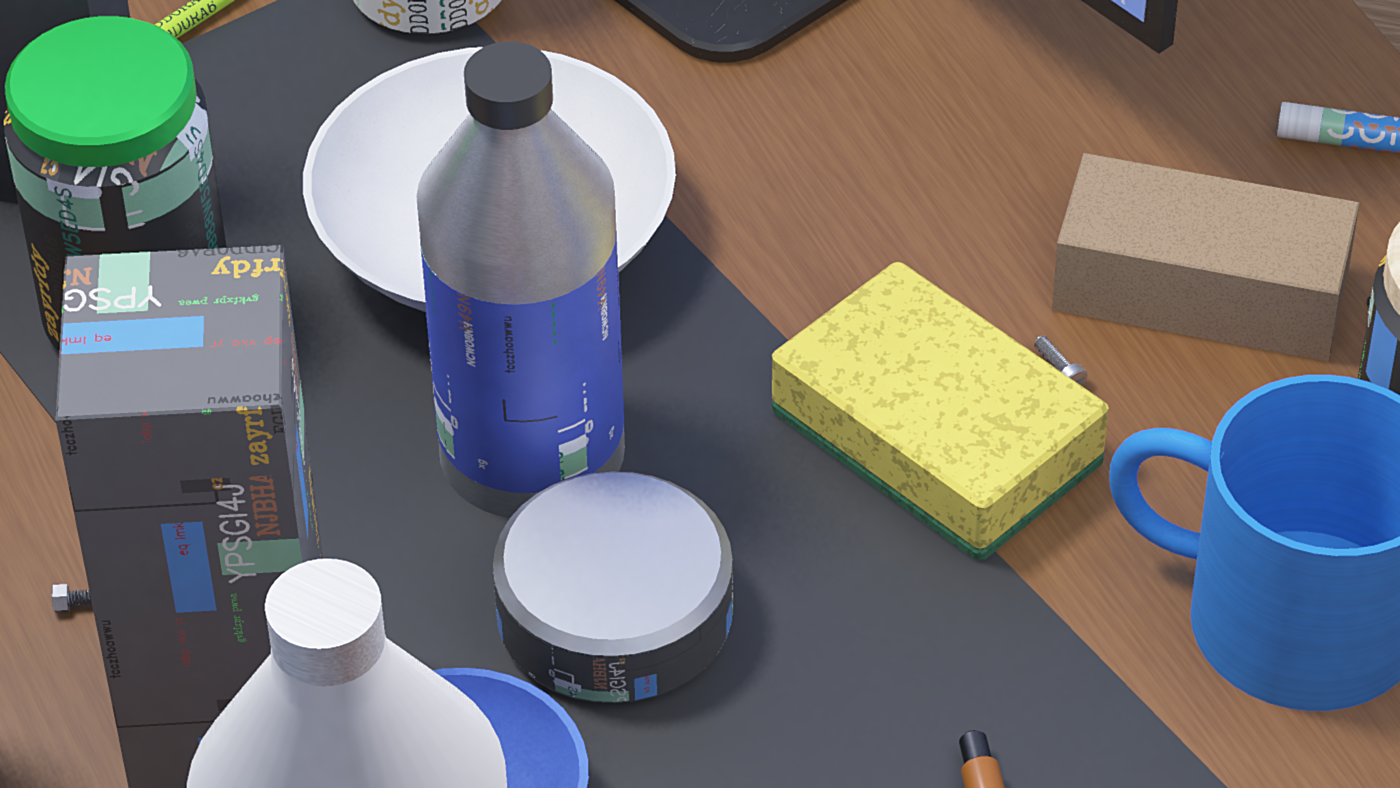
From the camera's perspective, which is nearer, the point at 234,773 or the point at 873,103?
the point at 234,773

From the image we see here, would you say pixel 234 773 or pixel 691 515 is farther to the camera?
pixel 691 515

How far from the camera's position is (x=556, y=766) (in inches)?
53.35

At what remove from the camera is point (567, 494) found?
55.51 inches

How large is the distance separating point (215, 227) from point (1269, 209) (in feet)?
1.313

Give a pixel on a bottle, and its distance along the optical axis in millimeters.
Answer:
(520,290), 1358 millimeters

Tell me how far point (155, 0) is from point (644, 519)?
38.2cm

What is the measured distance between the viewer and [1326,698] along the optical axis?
138.1 cm

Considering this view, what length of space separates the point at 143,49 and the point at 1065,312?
1.202 ft

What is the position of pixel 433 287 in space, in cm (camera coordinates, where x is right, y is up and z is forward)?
(-9.4, 3.7, 138.0)

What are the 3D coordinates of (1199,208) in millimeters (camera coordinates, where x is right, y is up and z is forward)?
(191, 71, 1500)

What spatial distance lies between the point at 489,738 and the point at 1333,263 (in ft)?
1.692

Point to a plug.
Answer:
(979, 762)

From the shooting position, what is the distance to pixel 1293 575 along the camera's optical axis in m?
1.335

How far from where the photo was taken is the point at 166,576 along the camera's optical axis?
1.274 m

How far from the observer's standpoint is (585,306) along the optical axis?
1.377 metres

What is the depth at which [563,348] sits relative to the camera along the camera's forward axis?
138.5 centimetres

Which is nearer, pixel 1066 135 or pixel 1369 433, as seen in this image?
pixel 1369 433

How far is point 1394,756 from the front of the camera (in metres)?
1.372
